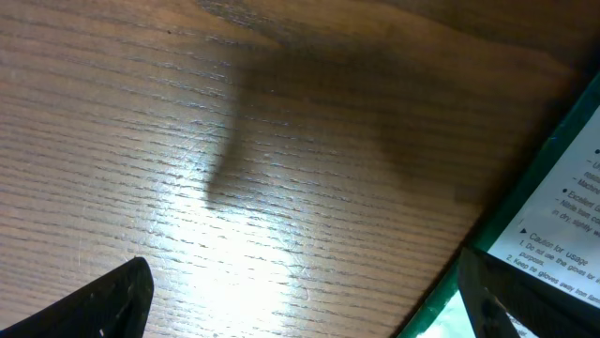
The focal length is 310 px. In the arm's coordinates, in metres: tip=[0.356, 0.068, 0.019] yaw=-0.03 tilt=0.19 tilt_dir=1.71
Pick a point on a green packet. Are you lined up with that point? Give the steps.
Green packet: pixel (540, 231)
Where the gripper would land: (299, 236)
Gap right in the picture ~ 0.085 m
Gap up in the picture ~ 0.011 m
Picture right, in the arm's axes = (cos(yaw), sin(yaw)) = (cos(-0.03), sin(-0.03)) = (1.000, -0.030)
Picture up, in the arm's axes = (-sin(yaw), cos(yaw)) = (0.030, 1.000)
Move = gap right * picture right + gap up * picture up = 0.085 * (1.000, -0.030) + 0.011 * (0.030, 1.000) = (0.085, 0.008) m
Target = tip + move = (0.356, 0.068) + (0.085, 0.008) = (0.441, 0.076) m
Distance to move = sqrt(0.085**2 + 0.008**2) = 0.085 m
Lined up (within 0.02 m)? 0.085 >= 0.02, so no
